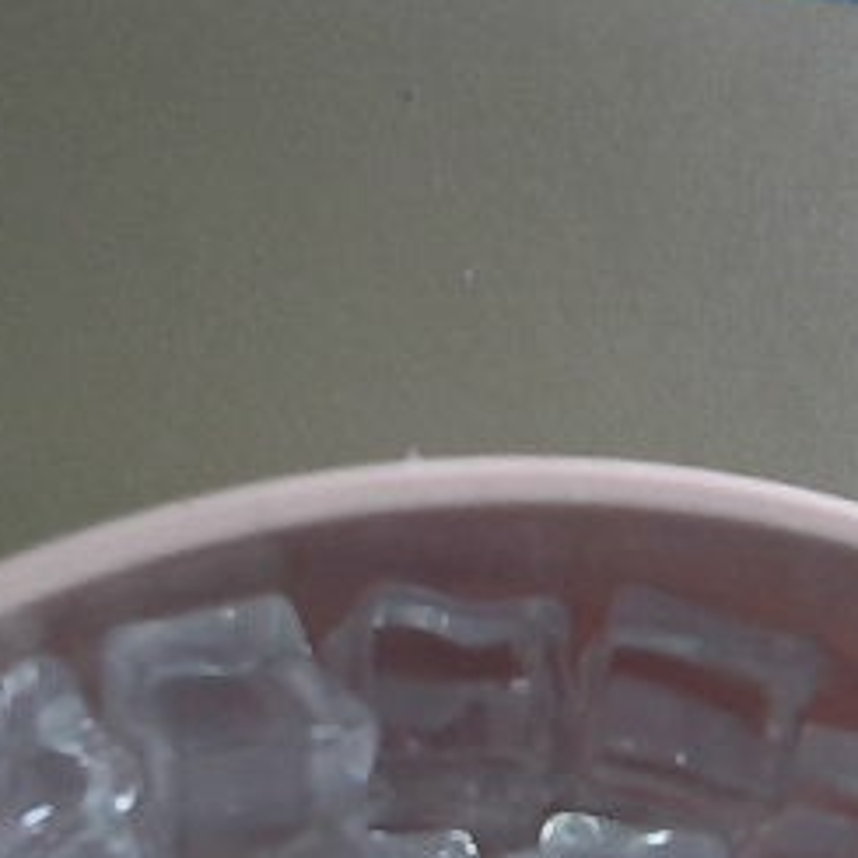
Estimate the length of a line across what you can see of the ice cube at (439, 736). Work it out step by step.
Actual span ~ 2.5 cm
Edges: (430, 828), (454, 598)
Span in pixels = sqrt((454 - 430)**2 + (828 - 598)**2) = 231 px
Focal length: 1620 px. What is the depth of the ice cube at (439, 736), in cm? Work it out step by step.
Depth = focal length * actual span / span in pixels = 1620 * 2.5 / 231 = 17.5 cm
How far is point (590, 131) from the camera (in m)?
0.22
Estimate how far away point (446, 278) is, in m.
0.22
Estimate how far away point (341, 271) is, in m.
0.22
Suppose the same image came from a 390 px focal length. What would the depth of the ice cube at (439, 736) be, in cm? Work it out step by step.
Depth = focal length * actual span / span in pixels = 390 * 2.5 / 231 = 4.2 cm
